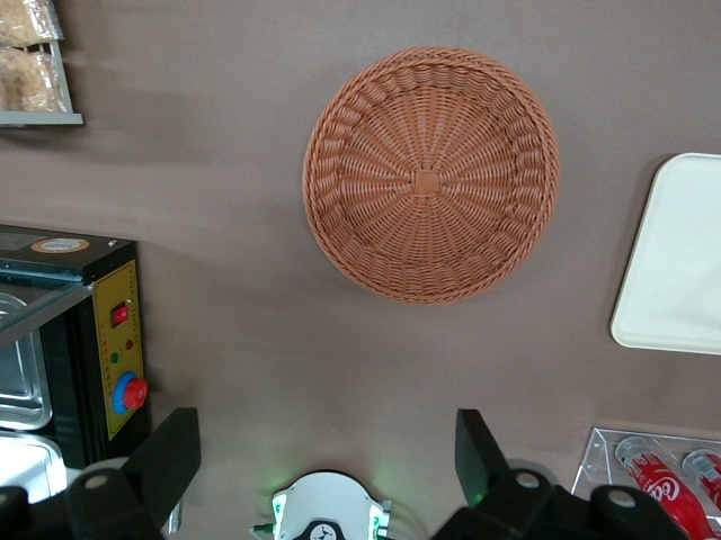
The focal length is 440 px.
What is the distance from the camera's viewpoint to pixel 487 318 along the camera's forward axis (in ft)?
2.025

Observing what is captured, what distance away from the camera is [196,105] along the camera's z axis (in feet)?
1.763

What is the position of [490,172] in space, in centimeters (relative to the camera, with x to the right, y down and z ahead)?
(15.6, -12.7, 53.4)

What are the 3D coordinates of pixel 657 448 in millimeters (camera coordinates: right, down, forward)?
(452, 266, 668)

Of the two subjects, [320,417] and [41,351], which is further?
[320,417]

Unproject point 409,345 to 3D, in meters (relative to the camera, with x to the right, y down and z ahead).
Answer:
(0.067, 0.102, 0.637)

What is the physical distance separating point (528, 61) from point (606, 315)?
0.354m

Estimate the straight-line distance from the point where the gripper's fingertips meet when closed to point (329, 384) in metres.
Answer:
0.517

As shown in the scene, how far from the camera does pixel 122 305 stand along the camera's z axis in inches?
22.51

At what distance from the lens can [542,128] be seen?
47.2cm

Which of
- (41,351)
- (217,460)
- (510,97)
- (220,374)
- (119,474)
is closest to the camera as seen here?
(119,474)

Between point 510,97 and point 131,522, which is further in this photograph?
point 510,97

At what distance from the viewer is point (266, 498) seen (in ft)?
2.466

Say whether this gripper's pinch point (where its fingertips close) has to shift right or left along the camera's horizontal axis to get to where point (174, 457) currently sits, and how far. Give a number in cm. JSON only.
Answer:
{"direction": "left", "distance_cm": 4.4}

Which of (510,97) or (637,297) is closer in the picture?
(510,97)

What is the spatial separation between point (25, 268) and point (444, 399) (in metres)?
0.568

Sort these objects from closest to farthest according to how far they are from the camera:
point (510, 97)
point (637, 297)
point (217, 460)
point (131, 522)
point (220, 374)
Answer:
point (131, 522)
point (510, 97)
point (637, 297)
point (220, 374)
point (217, 460)

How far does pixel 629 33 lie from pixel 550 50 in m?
0.086

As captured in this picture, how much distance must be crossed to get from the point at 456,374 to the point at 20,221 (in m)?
0.652

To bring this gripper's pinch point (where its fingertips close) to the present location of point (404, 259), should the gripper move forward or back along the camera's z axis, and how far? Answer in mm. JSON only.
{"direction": "forward", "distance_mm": 413}

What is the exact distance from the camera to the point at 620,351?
0.624 m

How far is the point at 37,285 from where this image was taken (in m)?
0.487

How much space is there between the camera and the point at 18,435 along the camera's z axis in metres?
0.562

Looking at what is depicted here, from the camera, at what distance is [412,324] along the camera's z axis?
62.5 centimetres

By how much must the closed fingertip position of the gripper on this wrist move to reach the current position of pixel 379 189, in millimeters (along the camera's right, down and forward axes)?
(32, -161, 386)

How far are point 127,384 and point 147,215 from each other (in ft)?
0.771

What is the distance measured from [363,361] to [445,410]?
0.497 ft
